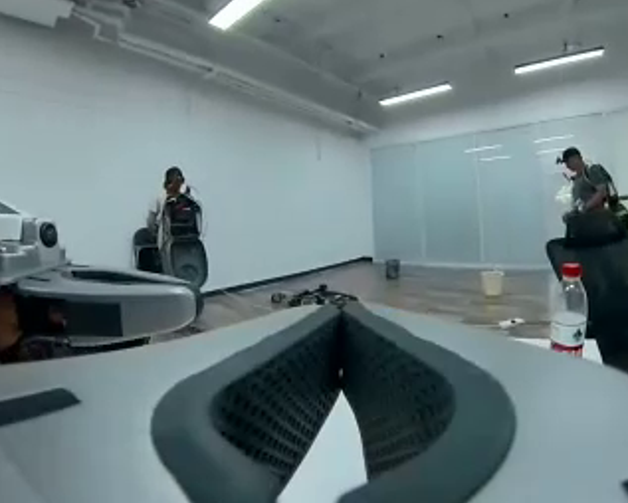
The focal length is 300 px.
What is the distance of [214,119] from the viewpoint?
3.711 metres

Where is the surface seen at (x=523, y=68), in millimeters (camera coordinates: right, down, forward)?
(2844, -2287, 2904)

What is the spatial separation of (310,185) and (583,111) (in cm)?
473.9

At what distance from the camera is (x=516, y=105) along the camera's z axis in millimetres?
3966

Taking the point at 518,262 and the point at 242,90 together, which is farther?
the point at 518,262

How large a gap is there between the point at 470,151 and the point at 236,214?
404.9cm

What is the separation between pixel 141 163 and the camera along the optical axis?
318.2cm

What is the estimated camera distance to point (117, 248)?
10.335 feet

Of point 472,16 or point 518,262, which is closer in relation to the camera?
point 472,16

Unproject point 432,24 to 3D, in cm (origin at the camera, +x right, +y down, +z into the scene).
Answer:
(173.5, -321.3, 327.9)

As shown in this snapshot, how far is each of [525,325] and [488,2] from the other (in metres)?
3.979

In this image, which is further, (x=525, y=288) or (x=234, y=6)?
(x=525, y=288)

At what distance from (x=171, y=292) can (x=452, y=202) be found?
5490 mm

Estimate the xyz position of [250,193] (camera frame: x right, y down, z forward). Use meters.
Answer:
(-0.924, -0.812, 4.258)

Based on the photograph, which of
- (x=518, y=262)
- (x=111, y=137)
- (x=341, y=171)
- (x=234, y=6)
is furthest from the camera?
(x=341, y=171)

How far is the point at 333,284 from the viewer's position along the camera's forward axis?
4.633 metres

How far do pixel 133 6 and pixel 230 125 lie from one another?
2090mm

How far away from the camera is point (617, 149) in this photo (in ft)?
10.003

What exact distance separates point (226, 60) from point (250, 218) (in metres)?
2.215

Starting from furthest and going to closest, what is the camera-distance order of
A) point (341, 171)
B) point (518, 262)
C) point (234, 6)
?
point (341, 171), point (518, 262), point (234, 6)

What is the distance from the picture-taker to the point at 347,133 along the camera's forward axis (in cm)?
556.8

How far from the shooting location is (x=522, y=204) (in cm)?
419.8

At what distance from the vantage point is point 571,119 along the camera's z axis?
341.5 centimetres
